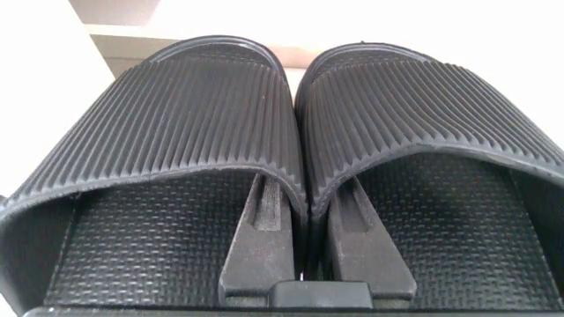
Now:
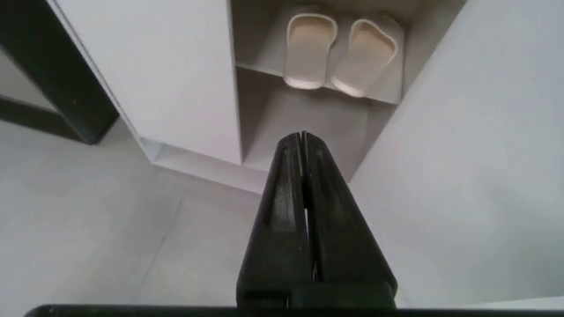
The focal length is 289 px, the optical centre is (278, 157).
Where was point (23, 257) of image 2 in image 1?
out of view
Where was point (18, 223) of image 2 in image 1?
out of view
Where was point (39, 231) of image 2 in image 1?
out of view
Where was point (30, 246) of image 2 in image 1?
out of view
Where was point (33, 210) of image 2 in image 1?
out of view
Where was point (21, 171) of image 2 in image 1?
out of view
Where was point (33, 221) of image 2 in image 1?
out of view
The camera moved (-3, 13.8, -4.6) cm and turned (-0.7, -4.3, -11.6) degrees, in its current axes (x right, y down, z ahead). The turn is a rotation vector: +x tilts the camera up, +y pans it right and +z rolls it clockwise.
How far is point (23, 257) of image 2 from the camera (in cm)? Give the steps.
In image 1: out of view, so can't triangulate
Estimated depth ≈ 68.7 cm
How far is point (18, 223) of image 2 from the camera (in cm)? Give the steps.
In image 1: out of view, so can't triangulate
Estimated depth ≈ 72.6 cm
